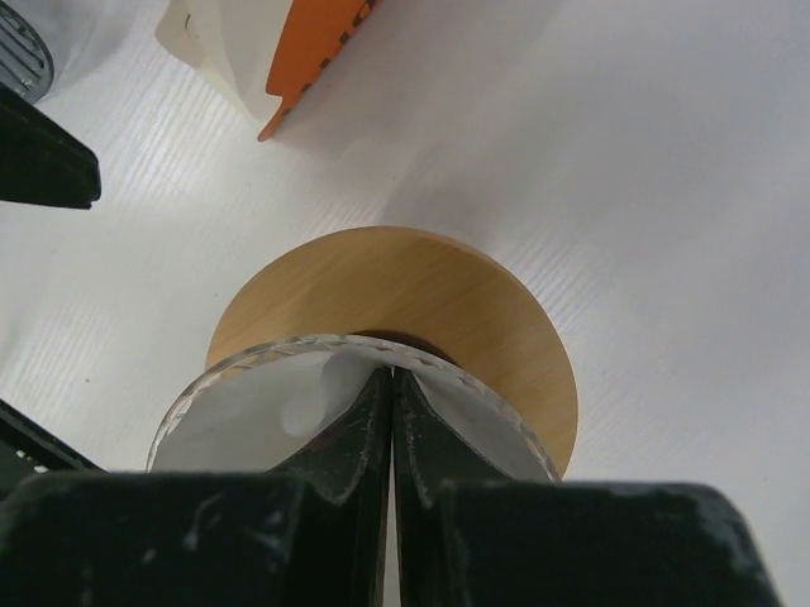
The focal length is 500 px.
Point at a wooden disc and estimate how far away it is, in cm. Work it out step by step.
Position in the image: (418, 283)
Edges: (252, 278), (572, 376)
Size in the image = √((572 - 252)² + (376 - 278)²) = 335 px
Real size ≈ 10.0 cm
Distance = focal length × real size / size in the image = 500 × 10.0 / 335 = 14.9 cm
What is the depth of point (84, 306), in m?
0.321
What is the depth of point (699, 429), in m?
0.301
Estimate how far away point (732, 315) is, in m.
0.278
